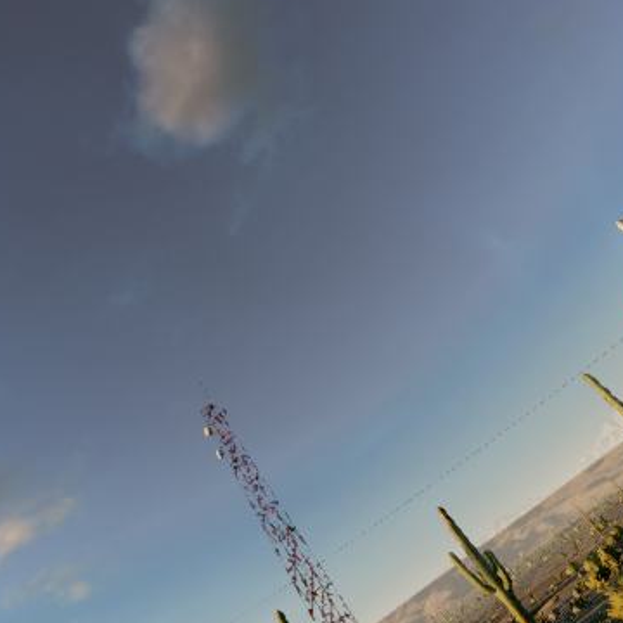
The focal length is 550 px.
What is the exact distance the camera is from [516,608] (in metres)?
34.1

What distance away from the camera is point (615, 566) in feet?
171

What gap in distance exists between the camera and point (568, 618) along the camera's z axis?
129 ft

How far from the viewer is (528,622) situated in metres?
33.7
